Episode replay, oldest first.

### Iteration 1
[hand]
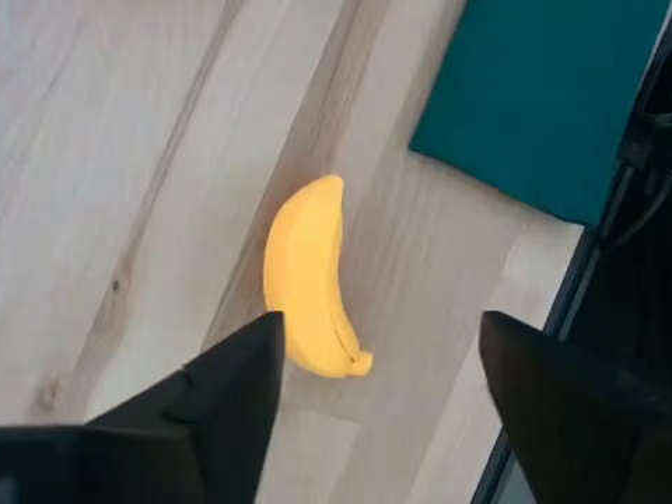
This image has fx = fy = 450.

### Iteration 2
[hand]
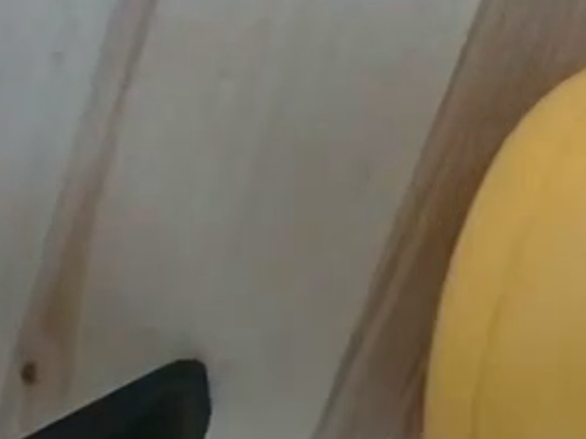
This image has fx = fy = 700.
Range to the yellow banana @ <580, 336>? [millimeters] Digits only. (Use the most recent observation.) 81
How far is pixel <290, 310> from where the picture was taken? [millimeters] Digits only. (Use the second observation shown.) 110

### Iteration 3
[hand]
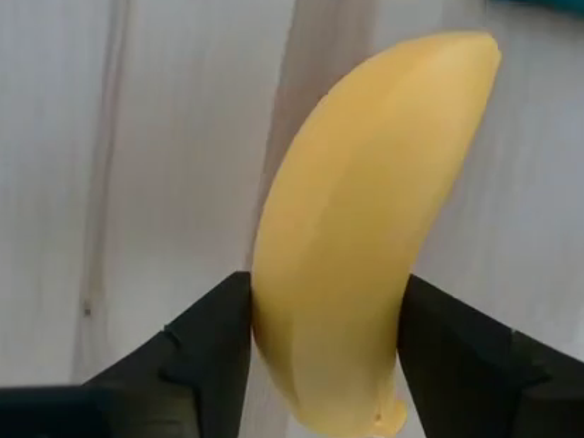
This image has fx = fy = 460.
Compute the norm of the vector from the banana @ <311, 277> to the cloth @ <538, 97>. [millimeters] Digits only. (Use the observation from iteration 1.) 160

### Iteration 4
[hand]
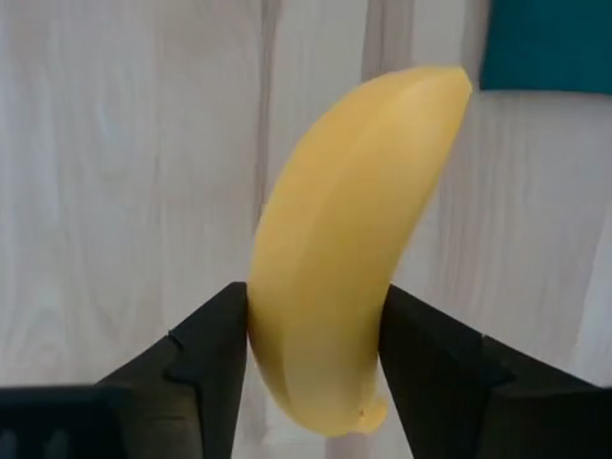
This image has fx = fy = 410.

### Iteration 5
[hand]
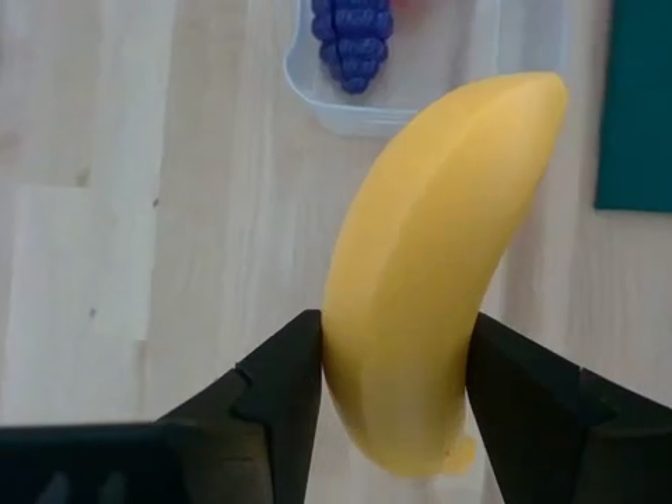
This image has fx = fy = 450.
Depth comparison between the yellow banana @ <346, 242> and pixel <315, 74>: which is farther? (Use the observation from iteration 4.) pixel <315, 74>

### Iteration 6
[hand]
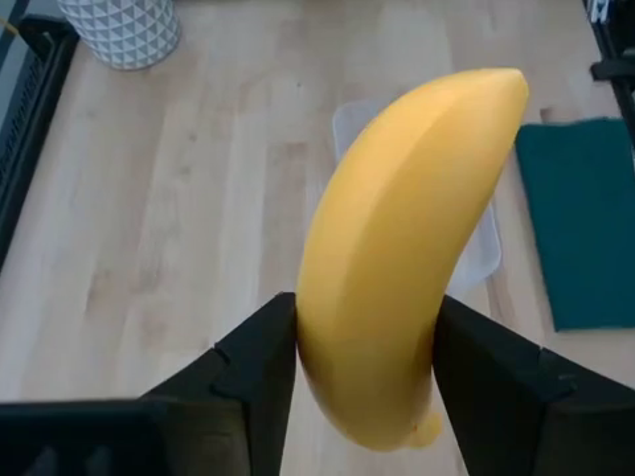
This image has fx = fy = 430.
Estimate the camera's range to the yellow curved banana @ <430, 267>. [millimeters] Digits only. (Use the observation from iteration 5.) 87
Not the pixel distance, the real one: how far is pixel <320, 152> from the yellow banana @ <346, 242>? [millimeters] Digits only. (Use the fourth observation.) 20
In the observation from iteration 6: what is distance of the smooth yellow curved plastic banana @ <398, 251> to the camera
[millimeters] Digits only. 88
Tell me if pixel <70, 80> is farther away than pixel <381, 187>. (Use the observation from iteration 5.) Yes.
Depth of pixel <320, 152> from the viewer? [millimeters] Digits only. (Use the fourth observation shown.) 89
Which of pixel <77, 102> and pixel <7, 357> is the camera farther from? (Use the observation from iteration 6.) pixel <77, 102>
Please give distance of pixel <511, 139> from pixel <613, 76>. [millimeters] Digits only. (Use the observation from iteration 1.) 75
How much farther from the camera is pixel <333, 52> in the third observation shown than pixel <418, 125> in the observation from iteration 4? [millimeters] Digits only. 45
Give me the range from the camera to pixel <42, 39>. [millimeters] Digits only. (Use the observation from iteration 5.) 307
